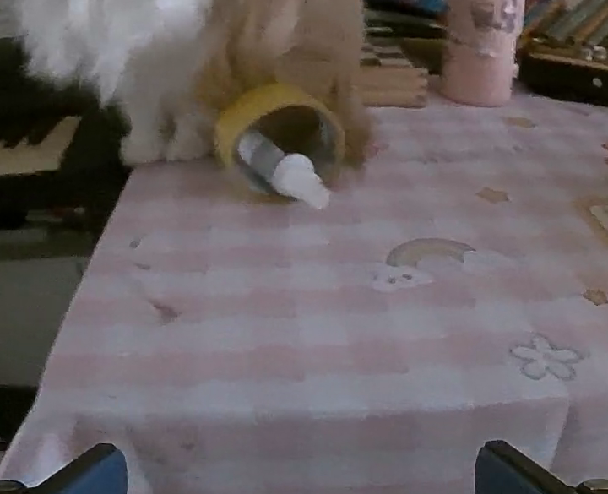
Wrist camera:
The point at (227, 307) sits 35.8 cm from the camera.
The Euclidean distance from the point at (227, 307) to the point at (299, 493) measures 11.2 cm.
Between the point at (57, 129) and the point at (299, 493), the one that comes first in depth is the point at (299, 493).
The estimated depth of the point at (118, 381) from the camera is 30.4 cm.
